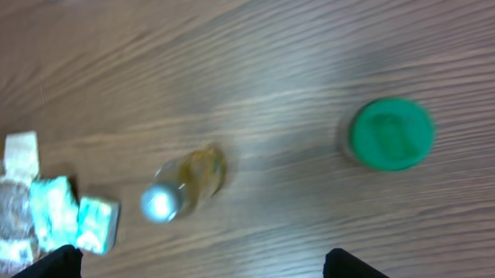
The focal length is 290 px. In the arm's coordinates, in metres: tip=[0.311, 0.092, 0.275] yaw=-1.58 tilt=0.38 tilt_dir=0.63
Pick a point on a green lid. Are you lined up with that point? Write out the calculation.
Green lid: at (391, 130)
Where the gripper would land: (264, 156)
Error right in the picture ≈ 0.114 m
Error up in the picture ≈ 0.037 m
Picture right, in the arm's axes = (cos(yaw), sin(yaw)) = (cos(-1.58), sin(-1.58)) = (-0.009, -1.000)
Picture up, in the arm's axes = (-sin(yaw), cos(yaw)) = (1.000, -0.009)
Move = error right × picture right + error up × picture up = 0.114 × (-0.009, -1.000) + 0.037 × (1.000, -0.009) = (0.036, -0.114) m
Target = tip + move = (0.311, 0.092) + (0.036, -0.114) = (0.347, -0.022) m
Distance to move = √(0.036² + (-0.114)²) = 0.120 m
Lined up (within 0.02 m)? 0.120 ≥ 0.02, so no
